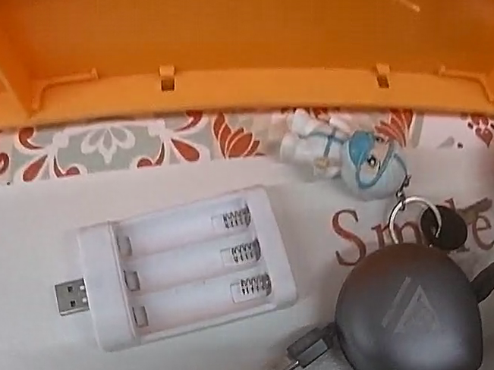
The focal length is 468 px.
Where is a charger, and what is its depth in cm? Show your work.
Location: (186, 271)
Endpoints: (57, 299), (282, 243)
Apparent size = sqrt((282 - 57)**2 + (299 - 243)**2) = 232 px
Actual size ~ 9.0 cm
Depth = focal length * actual size / apparent size = 468 * 9.0 / 232 = 18.2 cm
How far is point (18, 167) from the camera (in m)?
0.20
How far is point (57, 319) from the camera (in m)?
0.18
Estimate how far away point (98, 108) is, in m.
0.18
